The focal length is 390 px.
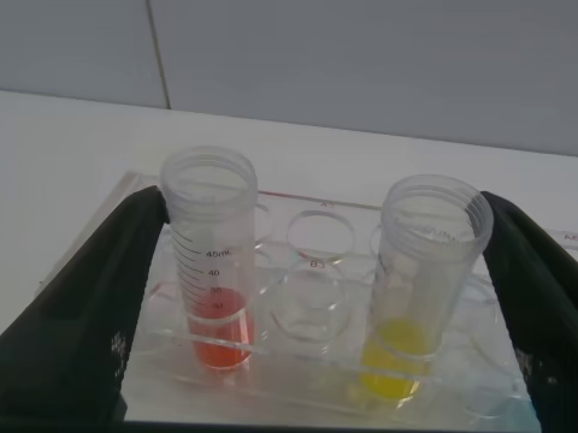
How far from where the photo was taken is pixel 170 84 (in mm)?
333

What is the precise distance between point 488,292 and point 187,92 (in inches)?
10.83

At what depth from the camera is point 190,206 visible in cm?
11.4

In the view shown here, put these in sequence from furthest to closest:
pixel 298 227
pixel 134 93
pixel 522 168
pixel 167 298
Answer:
1. pixel 134 93
2. pixel 522 168
3. pixel 298 227
4. pixel 167 298

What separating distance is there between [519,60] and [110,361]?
0.33 m

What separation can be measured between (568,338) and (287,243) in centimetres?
17.9

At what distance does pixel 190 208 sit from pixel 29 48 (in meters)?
0.32

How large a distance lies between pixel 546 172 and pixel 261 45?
24.1 cm

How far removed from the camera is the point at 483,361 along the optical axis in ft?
0.62

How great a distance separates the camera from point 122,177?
0.30m

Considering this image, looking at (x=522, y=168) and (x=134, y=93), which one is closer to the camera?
(x=522, y=168)

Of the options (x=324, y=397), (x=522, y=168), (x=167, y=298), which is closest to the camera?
(x=324, y=397)

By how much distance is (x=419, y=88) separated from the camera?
31.1 cm

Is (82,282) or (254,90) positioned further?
(254,90)

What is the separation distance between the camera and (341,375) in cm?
18.9

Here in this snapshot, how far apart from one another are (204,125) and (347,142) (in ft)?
0.40

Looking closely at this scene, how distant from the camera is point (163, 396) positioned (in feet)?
0.58

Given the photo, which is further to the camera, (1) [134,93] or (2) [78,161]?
(1) [134,93]

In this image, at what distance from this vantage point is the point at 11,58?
1.094ft

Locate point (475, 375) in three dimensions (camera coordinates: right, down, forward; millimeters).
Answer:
(88, 76, 185)

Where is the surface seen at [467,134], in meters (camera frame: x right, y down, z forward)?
(0.152, -0.070, 0.334)

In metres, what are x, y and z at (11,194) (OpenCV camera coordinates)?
(-0.208, -0.017, 0.288)

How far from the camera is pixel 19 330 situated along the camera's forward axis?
0.230ft
